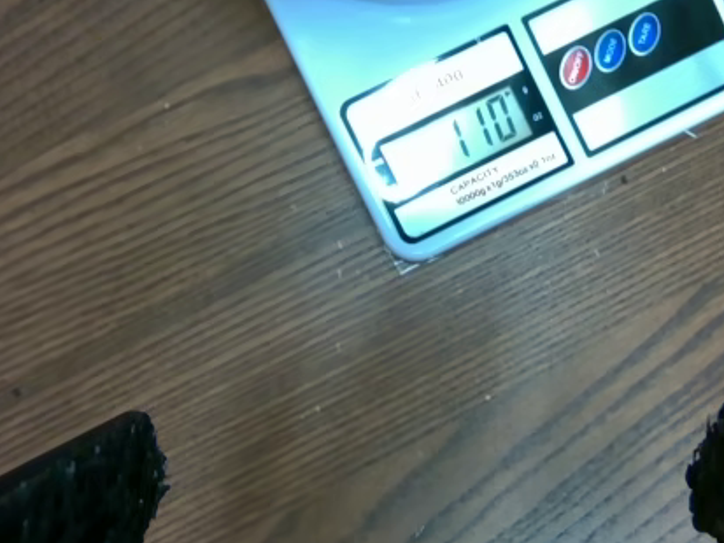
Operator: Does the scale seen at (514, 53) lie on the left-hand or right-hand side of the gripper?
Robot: right
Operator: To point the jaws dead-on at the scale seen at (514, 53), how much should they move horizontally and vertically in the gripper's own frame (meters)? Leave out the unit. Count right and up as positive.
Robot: (0.027, 0.044)
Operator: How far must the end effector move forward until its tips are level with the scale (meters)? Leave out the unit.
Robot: 0.143
